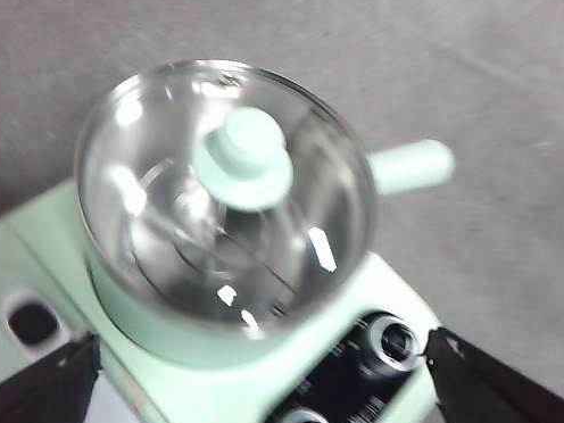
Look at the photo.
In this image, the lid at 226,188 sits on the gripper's left.
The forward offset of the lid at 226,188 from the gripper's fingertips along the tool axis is 0.126 metres.
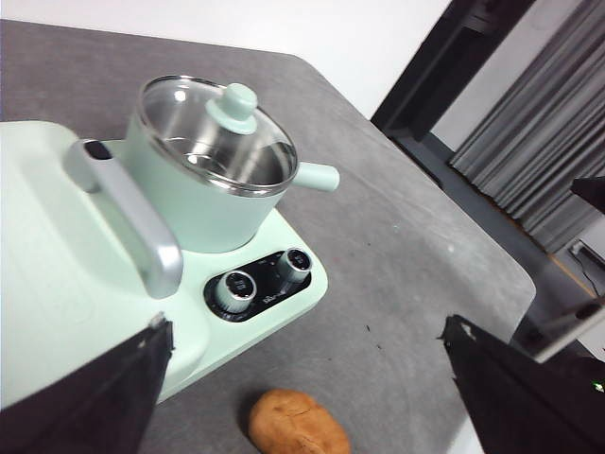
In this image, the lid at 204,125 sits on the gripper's left.
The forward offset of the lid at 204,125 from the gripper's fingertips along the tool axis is 0.290 metres.
